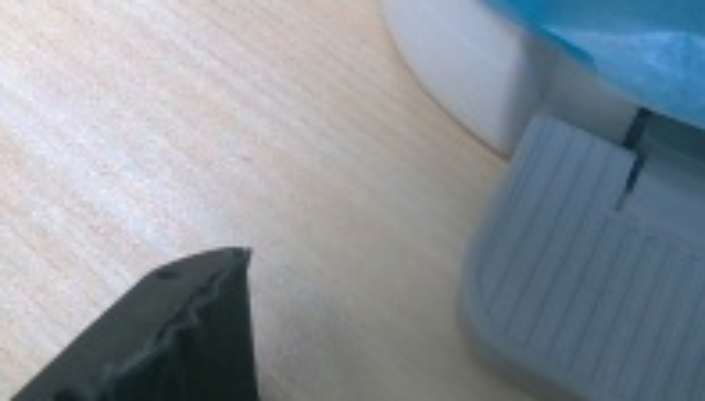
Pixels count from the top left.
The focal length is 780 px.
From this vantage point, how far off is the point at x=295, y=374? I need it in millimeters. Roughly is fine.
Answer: I'd estimate 110 millimetres.
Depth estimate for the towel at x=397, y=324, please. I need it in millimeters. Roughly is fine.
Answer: I don't see any towel in this image.
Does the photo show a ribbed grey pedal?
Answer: yes
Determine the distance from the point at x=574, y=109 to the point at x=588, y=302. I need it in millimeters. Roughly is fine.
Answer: Straight line: 24 millimetres.
